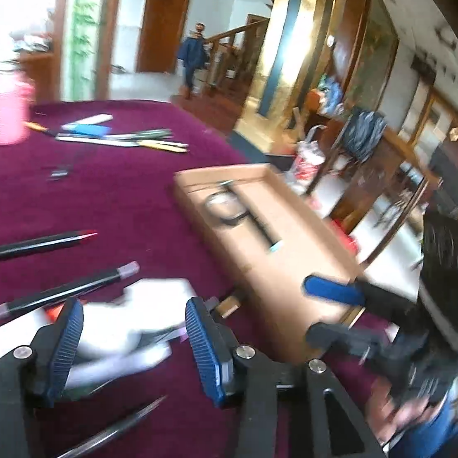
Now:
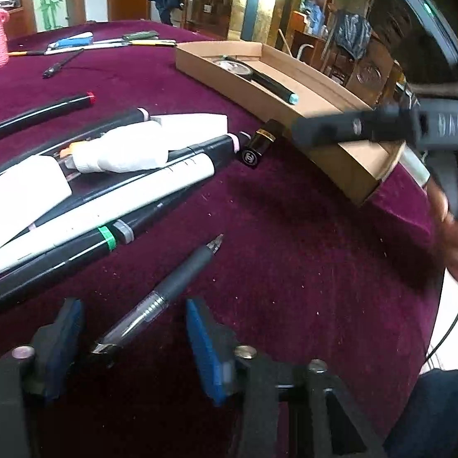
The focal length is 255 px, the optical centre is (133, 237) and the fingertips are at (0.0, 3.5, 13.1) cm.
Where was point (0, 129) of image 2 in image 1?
[2, 253]
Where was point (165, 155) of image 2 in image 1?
[133, 339]
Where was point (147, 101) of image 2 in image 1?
[135, 247]
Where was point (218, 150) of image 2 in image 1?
[175, 341]
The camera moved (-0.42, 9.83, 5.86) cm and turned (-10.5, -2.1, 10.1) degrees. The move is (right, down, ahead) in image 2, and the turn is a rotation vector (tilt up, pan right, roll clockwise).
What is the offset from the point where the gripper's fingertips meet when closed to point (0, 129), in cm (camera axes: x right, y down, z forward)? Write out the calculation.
Same point in image 1: (2, 253)
Lens distortion: too large to triangulate
Depth ~ 20.6 cm
Right of the camera ~ -12.8 cm
Down from the camera ~ -10.4 cm
From the fingertips = (right, down, depth) - fingertips = (-12.8, -10.4, 20.6) - (0.0, 3.5, 13.1) = (-12.8, -13.9, 7.5) cm
Is that point where the fingertips would close? no
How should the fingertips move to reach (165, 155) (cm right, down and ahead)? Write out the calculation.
Same point in image 1: (133, 339)
Lens distortion: too large to triangulate
Depth ~ 14.0 cm
Right of the camera ~ 1.9 cm
Down from the camera ~ -4.7 cm
From the fingertips = (right, down, depth) - fingertips = (1.9, -4.7, 14.0) - (0.0, 3.5, 13.1) = (1.9, -8.2, 0.9) cm
Is that point where the fingertips would close? no
